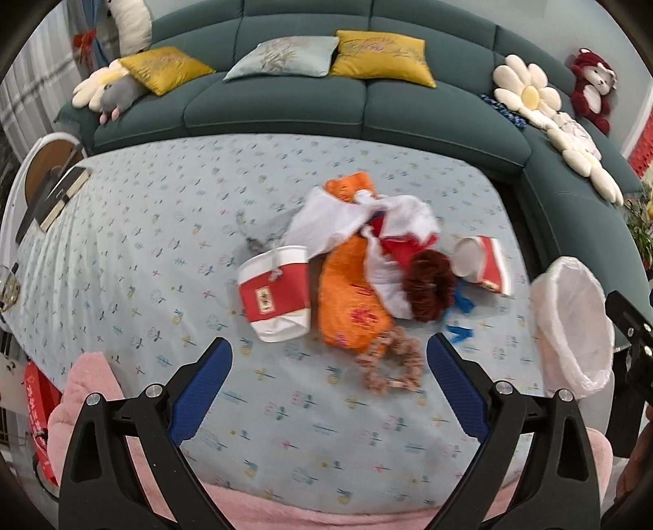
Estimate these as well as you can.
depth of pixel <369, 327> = 24 centimetres
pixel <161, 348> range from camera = 24 centimetres
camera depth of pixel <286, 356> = 25 centimetres
